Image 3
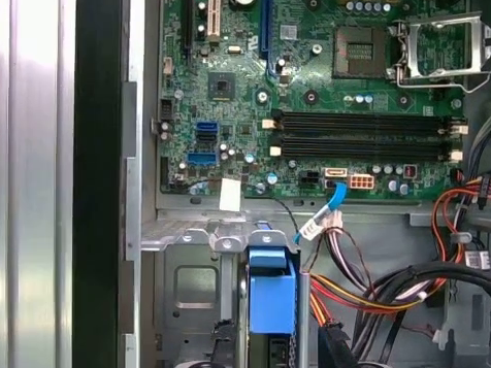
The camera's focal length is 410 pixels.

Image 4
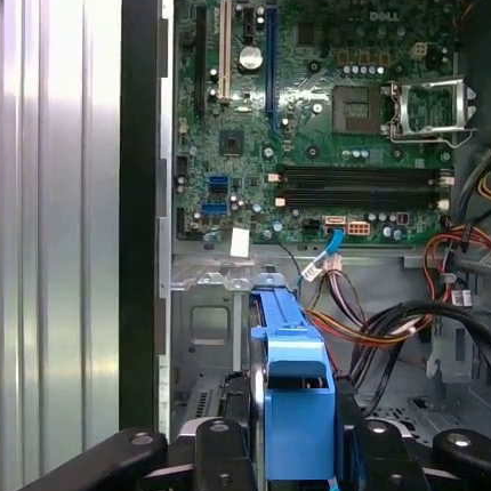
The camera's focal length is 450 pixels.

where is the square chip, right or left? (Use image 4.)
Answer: right
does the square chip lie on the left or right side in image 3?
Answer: right
